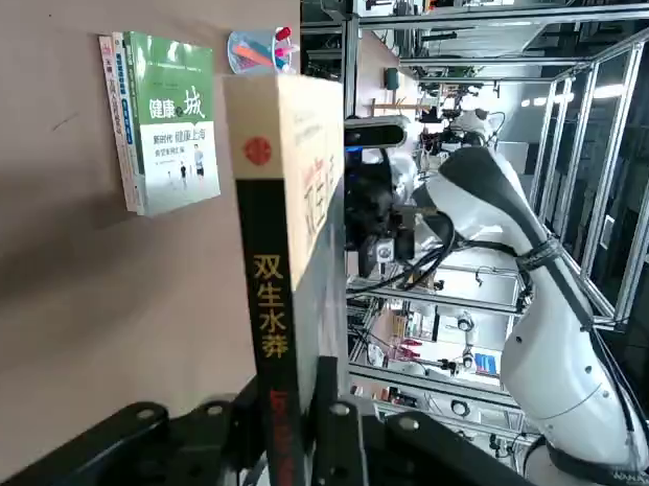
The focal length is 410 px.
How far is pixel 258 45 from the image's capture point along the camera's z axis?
786 millimetres

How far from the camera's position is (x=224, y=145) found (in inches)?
32.10

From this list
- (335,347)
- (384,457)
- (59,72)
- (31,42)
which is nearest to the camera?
(384,457)

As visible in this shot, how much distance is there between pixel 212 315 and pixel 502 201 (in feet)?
1.986

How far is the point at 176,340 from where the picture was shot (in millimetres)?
729

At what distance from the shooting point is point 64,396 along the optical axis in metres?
0.516

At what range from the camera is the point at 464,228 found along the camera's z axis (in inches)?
18.73

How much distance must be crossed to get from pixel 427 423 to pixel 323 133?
9.4 cm

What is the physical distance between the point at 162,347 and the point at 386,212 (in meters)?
0.499

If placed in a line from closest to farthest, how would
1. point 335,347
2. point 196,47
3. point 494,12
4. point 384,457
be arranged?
point 384,457, point 335,347, point 196,47, point 494,12

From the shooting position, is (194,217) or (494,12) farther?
(494,12)

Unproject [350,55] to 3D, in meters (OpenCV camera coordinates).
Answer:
(0.109, -0.787, 1.705)

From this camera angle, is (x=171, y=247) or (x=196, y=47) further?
(x=171, y=247)

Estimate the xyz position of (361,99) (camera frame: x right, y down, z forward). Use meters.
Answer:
(0.169, -0.665, 1.886)

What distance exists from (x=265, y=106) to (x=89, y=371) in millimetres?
600

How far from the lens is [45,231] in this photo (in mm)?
468

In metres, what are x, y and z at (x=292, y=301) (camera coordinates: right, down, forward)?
(-0.007, 0.013, 0.093)

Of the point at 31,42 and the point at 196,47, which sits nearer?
the point at 31,42

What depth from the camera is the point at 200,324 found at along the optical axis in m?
0.798

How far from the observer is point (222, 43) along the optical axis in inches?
30.19

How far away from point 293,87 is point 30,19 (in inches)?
19.59

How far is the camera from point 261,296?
0.093 meters

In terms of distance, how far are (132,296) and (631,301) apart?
180.6 centimetres
